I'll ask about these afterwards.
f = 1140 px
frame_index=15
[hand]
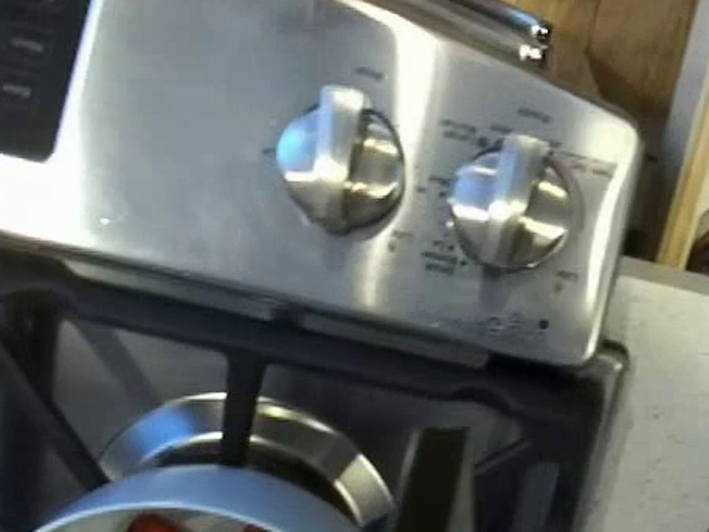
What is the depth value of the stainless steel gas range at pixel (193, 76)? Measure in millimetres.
Roughly 483 mm
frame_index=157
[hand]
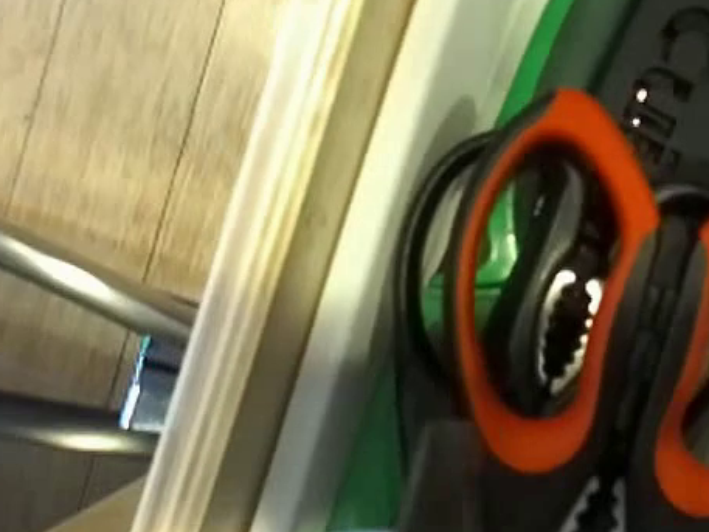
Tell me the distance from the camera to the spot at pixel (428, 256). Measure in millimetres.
Roughly 254 mm
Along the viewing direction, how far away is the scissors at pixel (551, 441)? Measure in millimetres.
Roughly 218 mm
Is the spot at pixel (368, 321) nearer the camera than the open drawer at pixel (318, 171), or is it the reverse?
The open drawer at pixel (318, 171)
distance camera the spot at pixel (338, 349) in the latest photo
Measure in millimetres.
Roughly 255 mm
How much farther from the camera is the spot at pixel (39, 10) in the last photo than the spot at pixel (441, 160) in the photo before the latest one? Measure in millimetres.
687 mm
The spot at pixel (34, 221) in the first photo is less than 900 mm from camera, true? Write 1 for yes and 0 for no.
1
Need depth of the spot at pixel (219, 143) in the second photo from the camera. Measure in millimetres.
Roughly 1127 mm
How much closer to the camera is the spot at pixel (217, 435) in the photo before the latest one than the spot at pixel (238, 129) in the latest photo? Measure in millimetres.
561 mm
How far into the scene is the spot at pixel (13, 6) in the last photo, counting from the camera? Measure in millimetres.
Roughly 1162 mm
